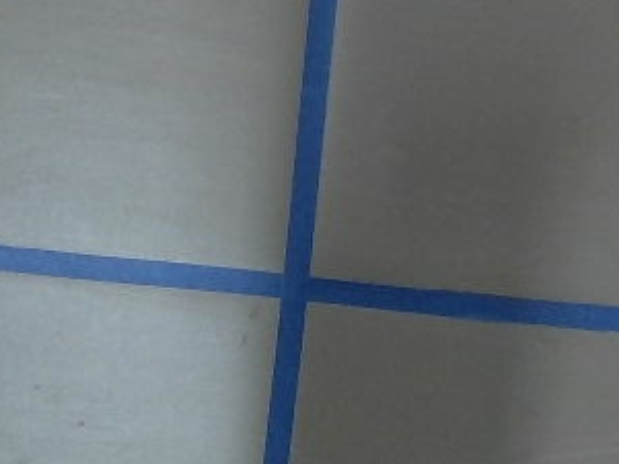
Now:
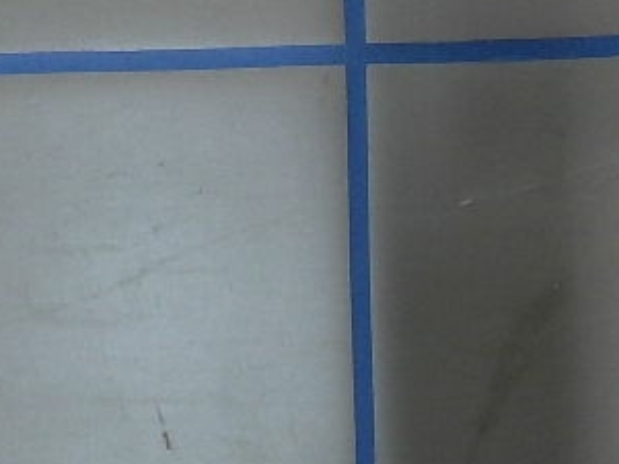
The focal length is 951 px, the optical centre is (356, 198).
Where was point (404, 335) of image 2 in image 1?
out of view
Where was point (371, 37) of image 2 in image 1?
[316, 271]
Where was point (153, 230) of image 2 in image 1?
[17, 463]
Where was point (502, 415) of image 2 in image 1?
out of view
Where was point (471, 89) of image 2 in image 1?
[431, 347]
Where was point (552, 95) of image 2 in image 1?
[527, 366]
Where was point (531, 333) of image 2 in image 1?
out of view
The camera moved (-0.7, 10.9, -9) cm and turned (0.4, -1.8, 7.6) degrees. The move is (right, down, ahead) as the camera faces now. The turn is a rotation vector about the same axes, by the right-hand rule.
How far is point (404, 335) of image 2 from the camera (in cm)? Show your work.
In image 1: out of view, so can't triangulate
Depth by eye ≈ 48.5 cm
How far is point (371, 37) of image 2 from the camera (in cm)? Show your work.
In image 1: (316, 271)
Lens distortion: small
With the camera's turn undone = (316, 271) rotated by (-0.4, 1.8, -7.6) degrees = (356, 280)
Disparity in y = 280 − 37 = 243 px
Pixels from centre = 280 − 198 = 82 px
Depth = (focal length × move down − pixels from centre × move ahead) / disparity = (951 × 10.9 − 82 × (-9)) / 243 = (10365.9 − (-738)) / 243 = 11103.9 / 243 = 45.7 cm
